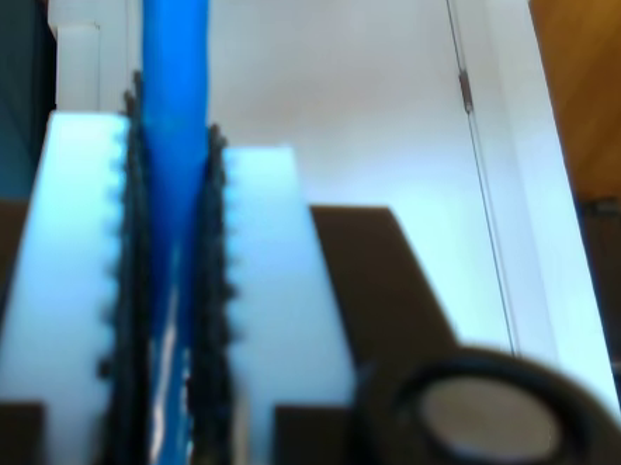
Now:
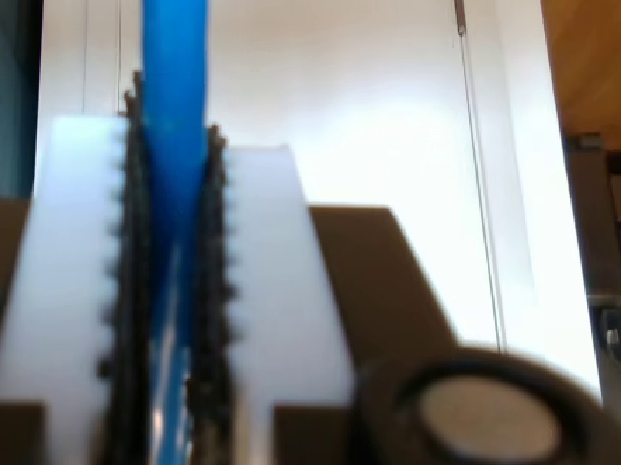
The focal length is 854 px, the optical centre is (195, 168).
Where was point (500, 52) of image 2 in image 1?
[509, 129]
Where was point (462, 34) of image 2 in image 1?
[470, 111]
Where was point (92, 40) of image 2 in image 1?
hidden
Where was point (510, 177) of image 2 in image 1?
[527, 254]
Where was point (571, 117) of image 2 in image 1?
[584, 183]
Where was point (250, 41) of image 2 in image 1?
[260, 126]
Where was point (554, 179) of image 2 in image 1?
[571, 254]
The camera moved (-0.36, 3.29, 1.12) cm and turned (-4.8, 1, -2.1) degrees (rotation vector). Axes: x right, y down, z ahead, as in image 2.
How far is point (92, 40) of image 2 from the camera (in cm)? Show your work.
In image 1: hidden, so can't triangulate
Estimated depth ≈ 194.9 cm
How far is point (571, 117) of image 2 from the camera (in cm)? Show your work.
In image 1: (584, 183)
Lens distortion: small
With the camera's turn undone = (584, 183) rotated by (4.8, -1, 2.1) degrees = (567, 125)
Parallax in y = 125 - 117 = 8 px, too small to triangulate
Estimated depth ≈ 336.7 cm
